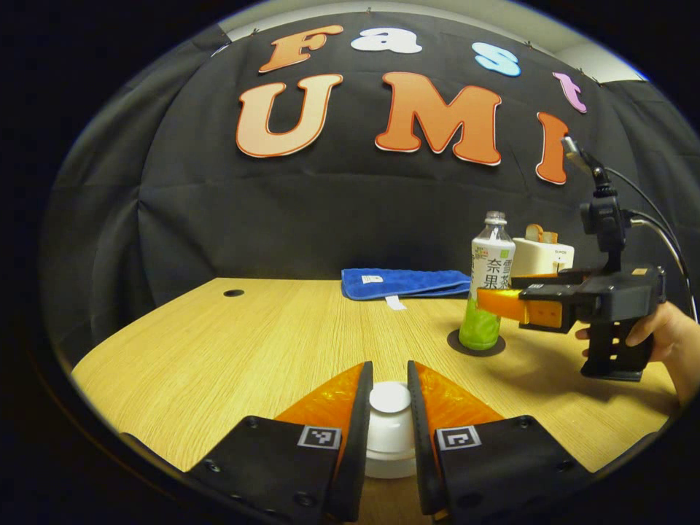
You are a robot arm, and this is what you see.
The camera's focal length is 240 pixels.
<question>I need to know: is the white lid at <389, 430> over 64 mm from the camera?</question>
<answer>Yes</answer>
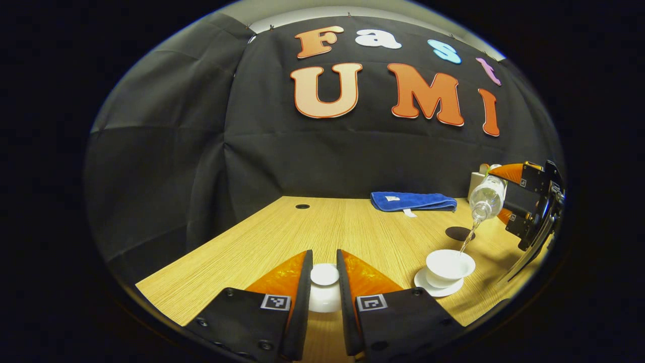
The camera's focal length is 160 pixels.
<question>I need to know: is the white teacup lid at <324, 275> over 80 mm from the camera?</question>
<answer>Yes</answer>
